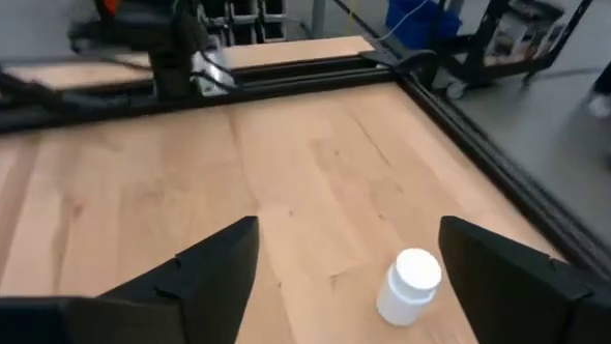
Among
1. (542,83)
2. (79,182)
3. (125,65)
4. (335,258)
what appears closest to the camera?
(335,258)

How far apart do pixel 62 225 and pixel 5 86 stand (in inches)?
7.53

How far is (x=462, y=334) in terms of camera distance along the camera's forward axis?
29.8 centimetres

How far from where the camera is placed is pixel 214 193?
0.389m

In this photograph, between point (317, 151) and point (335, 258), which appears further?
point (317, 151)

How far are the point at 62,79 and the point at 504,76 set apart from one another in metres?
2.324

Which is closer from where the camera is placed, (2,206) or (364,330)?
(364,330)

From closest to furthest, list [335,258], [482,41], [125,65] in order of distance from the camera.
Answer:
[335,258] < [125,65] < [482,41]

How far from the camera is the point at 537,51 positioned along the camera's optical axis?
83.11 inches

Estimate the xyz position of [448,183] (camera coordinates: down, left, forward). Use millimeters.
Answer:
(15, -184, 424)

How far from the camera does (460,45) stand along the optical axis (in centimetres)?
213.4

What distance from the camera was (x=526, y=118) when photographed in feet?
6.418

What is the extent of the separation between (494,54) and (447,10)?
546mm

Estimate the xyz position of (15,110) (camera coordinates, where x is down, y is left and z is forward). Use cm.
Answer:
(-8.0, 37.8, 44.4)

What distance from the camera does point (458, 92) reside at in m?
2.015

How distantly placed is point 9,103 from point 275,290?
0.435 m

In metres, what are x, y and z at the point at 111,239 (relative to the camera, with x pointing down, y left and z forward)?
(0.068, 0.195, 0.341)

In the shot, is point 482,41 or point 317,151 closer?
point 317,151

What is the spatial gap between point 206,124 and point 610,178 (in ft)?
6.744

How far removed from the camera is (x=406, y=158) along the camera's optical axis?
0.452 m

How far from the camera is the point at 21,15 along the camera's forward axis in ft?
6.987

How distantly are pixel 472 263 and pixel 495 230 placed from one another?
0.348 m

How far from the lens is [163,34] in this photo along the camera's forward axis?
1.290 feet
